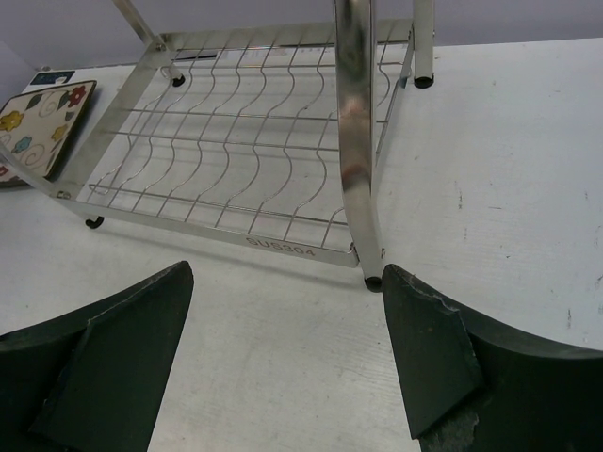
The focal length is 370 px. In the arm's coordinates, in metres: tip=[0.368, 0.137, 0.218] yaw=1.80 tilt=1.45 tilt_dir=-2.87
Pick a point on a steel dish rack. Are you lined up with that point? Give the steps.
Steel dish rack: at (241, 137)
Going straight down, the gripper lands at: (360, 370)
Error right in the picture ≈ -0.134 m
Error up in the picture ≈ 0.298 m
Picture right, in the arm's axes = (cos(yaw), sin(yaw)) = (cos(1.80), sin(1.80)) = (-0.227, 0.974)
Picture up, in the arm's axes = (-sin(yaw), cos(yaw)) = (-0.974, -0.227)
Move = error right · picture right + error up · picture up = -0.134 · (-0.227, 0.974) + 0.298 · (-0.974, -0.227) = (-0.260, -0.198) m
Goal = tip + move = (0.368, 0.137) + (-0.260, -0.198) = (0.108, -0.061) m
Length of the move = √((-0.260)² + (-0.198)²) = 0.327 m
Lined up (within 0.02 m)? 0.327 ≥ 0.02, so no
